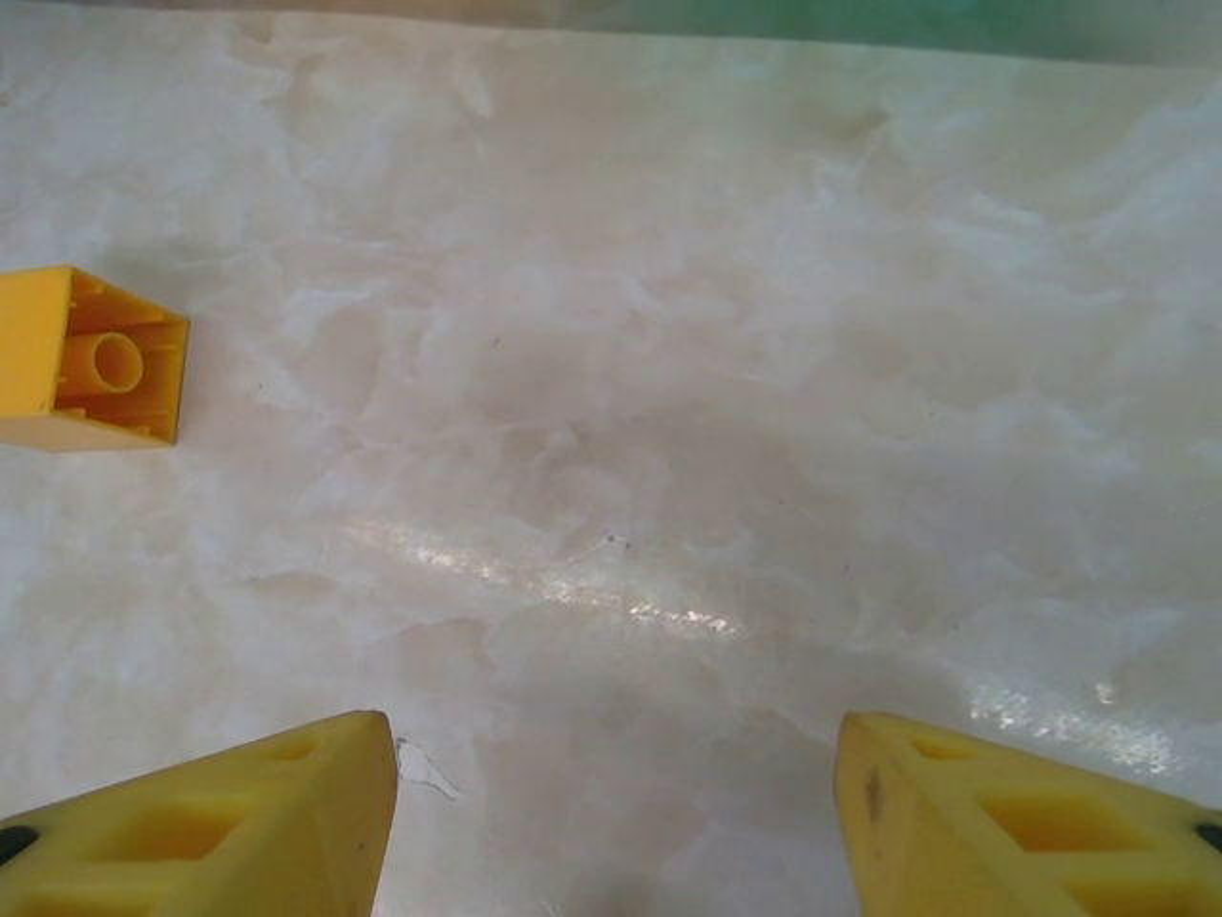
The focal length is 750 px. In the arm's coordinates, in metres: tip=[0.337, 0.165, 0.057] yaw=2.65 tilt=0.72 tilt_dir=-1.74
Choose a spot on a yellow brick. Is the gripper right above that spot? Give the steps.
Yellow brick: pixel (94, 356)
Where the gripper would land: (681, 714)
Error right in the picture: about -0.122 m
Error up in the picture: about 0.073 m
Picture right, in the arm's axes = (cos(yaw), sin(yaw)) = (cos(2.65), sin(2.65)) = (-0.882, 0.472)
Picture up, in the arm's axes = (-sin(yaw), cos(yaw)) = (-0.472, -0.882)
Move = error right * picture right + error up * picture up = -0.122 * (-0.882, 0.472) + 0.073 * (-0.472, -0.882) = (0.073, -0.122) m
Target = tip + move = (0.337, 0.165) + (0.073, -0.122) = (0.410, 0.043) m
Distance to move = sqrt(0.073^2 + (-0.122)^2) = 0.142 m
Lined up (within 0.02 m)? 0.142 >= 0.02, so no
